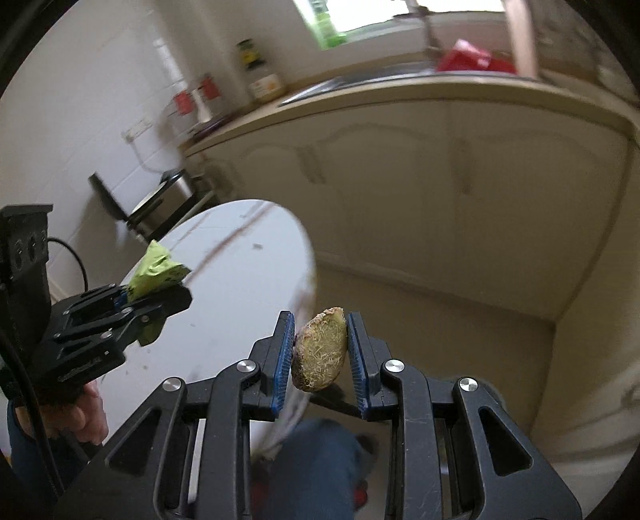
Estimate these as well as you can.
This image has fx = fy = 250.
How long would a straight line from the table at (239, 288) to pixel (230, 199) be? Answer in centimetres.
approx. 93.8 cm
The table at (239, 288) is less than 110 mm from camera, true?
no
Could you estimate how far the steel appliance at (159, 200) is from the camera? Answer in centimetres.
approx. 87.6 cm
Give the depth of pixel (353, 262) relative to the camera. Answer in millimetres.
approx. 1034 mm
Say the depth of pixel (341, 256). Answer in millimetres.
approx. 1051 mm
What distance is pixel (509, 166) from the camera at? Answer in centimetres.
approx. 37.0 cm
